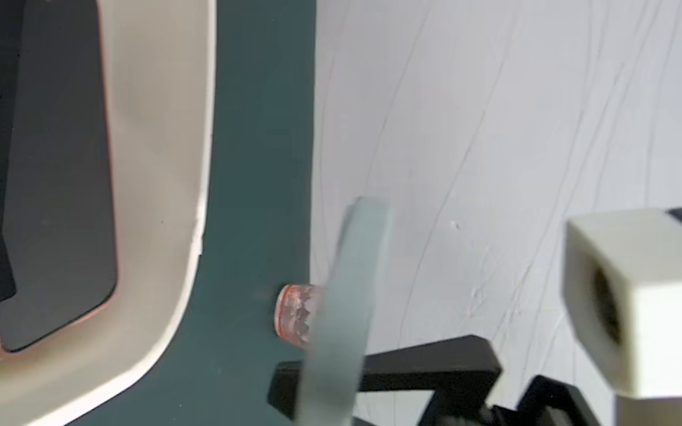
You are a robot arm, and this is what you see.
Let me check the distance from the spot at column 89, row 304 to the spot at column 515, row 216. Use a full sentence. The 3D distance between the spot at column 89, row 304 and the spot at column 515, row 216 comes to 19.2 in.
Which one's further back, the spot at column 677, row 186 or the spot at column 89, row 304? Use a full sentence. From the camera's viewpoint, the farther of the spot at column 677, row 186 and the spot at column 89, row 304 is the spot at column 677, row 186.
Could you estimate how far the spot at column 515, row 216 is from the camera? Use a full sentence. From where the picture was taken, the spot at column 515, row 216 is about 24.2 in away.
How far back from the spot at column 27, row 33 is the spot at column 315, row 275 along the optical axis? Use a full sentence. Depth-wise, the spot at column 315, row 275 exceeds the spot at column 27, row 33 by 18.0 in.
Need depth of the spot at column 583, row 30 from the camera. Use a full sentence. The depth of the spot at column 583, row 30 is 22.8 in.
